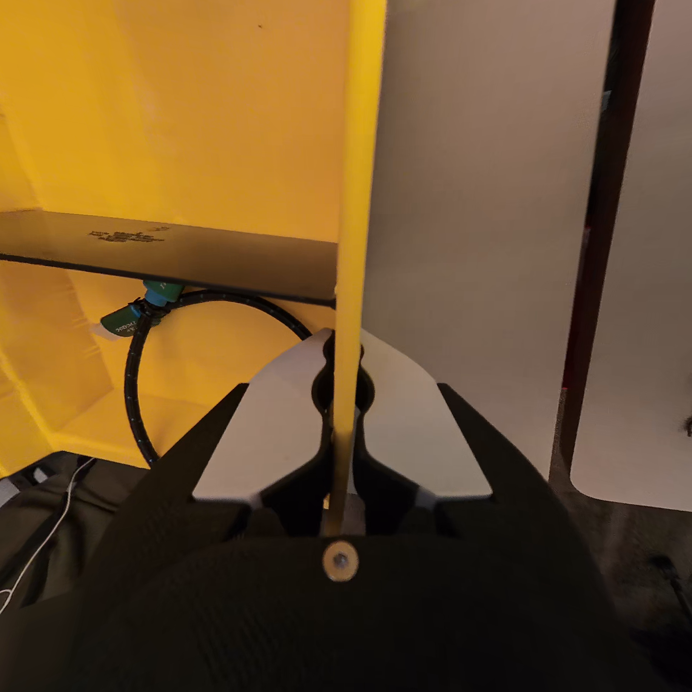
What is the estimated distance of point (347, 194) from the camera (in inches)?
2.56

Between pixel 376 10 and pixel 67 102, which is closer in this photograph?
pixel 376 10

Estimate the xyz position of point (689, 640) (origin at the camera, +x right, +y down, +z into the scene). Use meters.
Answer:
(1.384, 1.183, 1.208)

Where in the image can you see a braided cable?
(250, 298)

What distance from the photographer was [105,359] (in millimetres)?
213

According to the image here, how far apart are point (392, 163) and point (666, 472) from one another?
0.883ft

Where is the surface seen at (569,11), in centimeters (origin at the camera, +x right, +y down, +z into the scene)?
(7.6, -11.4, 10.5)

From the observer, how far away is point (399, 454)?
0.238 feet

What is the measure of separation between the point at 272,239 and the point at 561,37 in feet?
0.427

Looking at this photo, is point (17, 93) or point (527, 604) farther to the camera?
point (17, 93)

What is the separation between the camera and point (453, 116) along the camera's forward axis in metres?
0.127

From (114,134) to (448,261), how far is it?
170mm

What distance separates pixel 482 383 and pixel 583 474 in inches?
5.14

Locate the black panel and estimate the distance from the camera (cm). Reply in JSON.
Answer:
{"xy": [179, 254], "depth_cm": 12.0}

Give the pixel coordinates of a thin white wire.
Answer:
(41,546)

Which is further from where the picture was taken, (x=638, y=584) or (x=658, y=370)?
(x=638, y=584)

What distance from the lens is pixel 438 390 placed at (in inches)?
3.64

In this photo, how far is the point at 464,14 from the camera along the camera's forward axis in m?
0.112

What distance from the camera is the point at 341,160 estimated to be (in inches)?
5.13

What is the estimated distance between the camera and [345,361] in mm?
84
